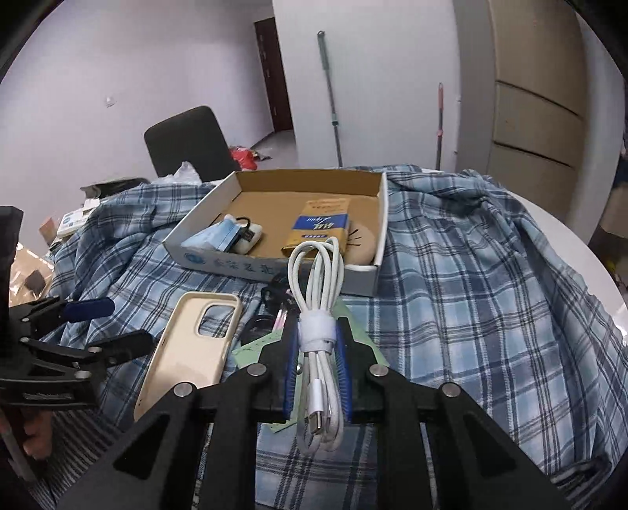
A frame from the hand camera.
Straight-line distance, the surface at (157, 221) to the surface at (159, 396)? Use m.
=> approx 0.278 m
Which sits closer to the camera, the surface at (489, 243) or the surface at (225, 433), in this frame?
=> It looks like the surface at (225, 433) is nearer.
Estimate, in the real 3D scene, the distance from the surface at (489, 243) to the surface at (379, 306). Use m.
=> About 0.148 m apart.
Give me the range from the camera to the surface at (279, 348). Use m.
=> Somewhere near 0.094 m.
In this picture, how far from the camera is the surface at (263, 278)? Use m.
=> Somewhere near 0.234 m.
